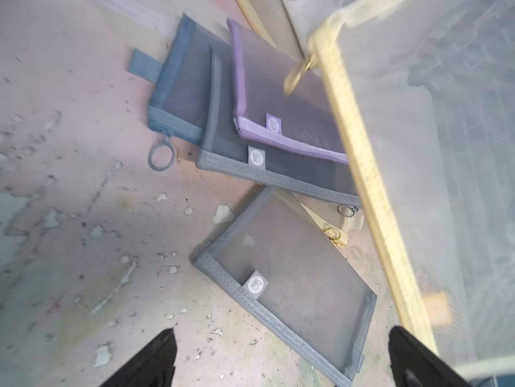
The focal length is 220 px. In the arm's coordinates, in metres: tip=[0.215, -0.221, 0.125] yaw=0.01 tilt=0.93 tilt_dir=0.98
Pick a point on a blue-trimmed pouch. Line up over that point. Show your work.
Blue-trimmed pouch: pixel (178, 84)
Going straight down, the gripper lands at: (200, 299)
Offset right in the picture ≈ -0.039 m
Offset up in the picture ≈ 0.178 m
Picture right, in the arm's axes = (cos(yaw), sin(yaw)) = (cos(0.01), sin(0.01)) = (1.000, 0.010)
Picture up, in the arm's axes = (-sin(yaw), cos(yaw)) = (-0.010, 1.000)
Move = offset right · picture right + offset up · picture up = -0.039 · (1.000, 0.010) + 0.178 · (-0.010, 1.000) = (-0.041, 0.178) m
Goal = tip + move = (0.215, -0.221) + (-0.041, 0.178) = (0.174, -0.043) m
Distance to move = √((-0.041)² + 0.178²) = 0.183 m
Lined up before moving (within 0.02 m)? 0.183 ≥ 0.02, so no
